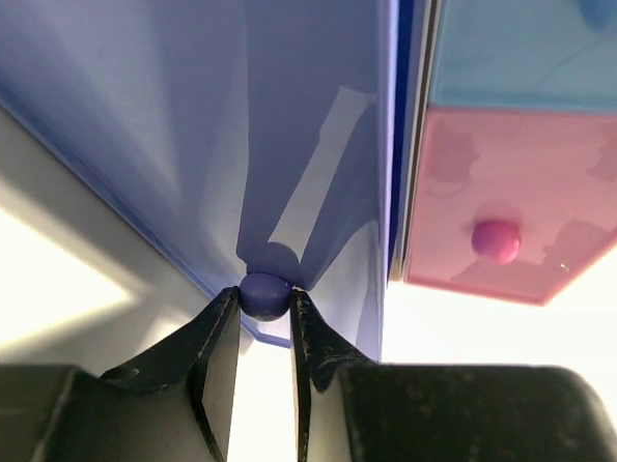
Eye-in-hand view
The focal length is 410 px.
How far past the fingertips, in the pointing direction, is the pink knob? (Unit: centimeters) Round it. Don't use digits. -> three centimetres
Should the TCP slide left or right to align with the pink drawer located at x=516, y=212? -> right
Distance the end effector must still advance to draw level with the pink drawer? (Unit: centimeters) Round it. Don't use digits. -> three centimetres
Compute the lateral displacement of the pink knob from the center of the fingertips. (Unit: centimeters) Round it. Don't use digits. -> ten centimetres to the right
